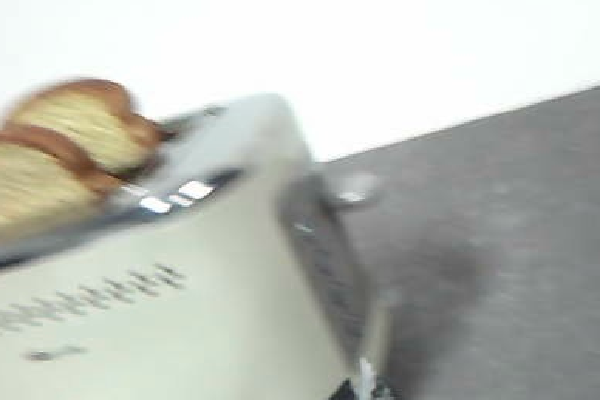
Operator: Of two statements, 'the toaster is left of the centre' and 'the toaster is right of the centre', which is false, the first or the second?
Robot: the second
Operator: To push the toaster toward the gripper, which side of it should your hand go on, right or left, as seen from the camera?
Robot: left
